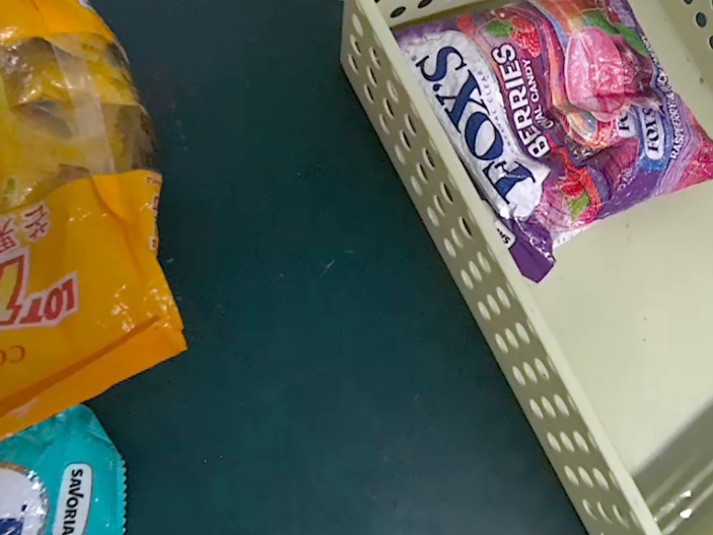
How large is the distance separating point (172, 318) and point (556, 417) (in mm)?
142

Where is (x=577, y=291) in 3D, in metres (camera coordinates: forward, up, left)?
(0.314, -0.011, -0.106)

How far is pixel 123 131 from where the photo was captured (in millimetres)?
260

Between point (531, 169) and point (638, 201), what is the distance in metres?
0.058

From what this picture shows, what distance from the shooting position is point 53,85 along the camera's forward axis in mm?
258

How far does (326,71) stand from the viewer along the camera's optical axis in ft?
1.075

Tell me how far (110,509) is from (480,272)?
0.490 ft

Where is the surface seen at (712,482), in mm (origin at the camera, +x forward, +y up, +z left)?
(298, -98, -168)

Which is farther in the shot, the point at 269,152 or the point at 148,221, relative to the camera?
the point at 269,152

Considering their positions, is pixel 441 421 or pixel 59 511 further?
pixel 441 421

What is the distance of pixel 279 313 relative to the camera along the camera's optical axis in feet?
0.991

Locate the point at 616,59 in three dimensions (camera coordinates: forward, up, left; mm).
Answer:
(300, 93, -122)

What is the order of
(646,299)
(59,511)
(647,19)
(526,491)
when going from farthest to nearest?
(647,19) → (646,299) → (526,491) → (59,511)

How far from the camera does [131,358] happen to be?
247 millimetres

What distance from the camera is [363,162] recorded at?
320 millimetres

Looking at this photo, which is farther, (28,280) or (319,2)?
(319,2)

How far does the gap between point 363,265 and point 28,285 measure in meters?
0.117

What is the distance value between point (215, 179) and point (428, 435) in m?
0.134

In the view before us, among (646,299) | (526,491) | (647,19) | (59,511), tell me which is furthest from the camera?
(647,19)

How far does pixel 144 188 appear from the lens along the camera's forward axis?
25.5cm

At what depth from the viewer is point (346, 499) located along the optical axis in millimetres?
288

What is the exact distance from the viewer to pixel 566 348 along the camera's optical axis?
0.308 m
